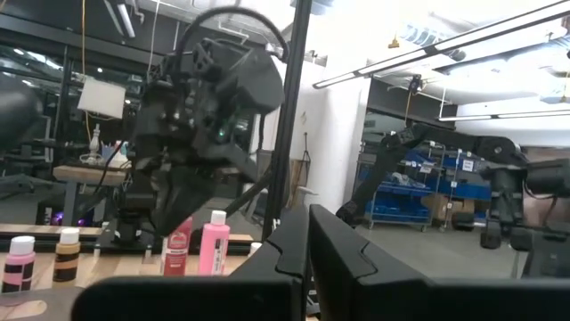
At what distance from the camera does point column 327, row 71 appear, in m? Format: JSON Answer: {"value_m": 4.25}
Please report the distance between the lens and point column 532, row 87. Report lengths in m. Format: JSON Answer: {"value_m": 3.90}
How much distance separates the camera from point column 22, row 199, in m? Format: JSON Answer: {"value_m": 3.30}
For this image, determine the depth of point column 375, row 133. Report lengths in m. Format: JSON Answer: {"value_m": 4.83}
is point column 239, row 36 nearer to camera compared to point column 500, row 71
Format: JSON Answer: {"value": false}
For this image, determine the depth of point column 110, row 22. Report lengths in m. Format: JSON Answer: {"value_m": 3.79}
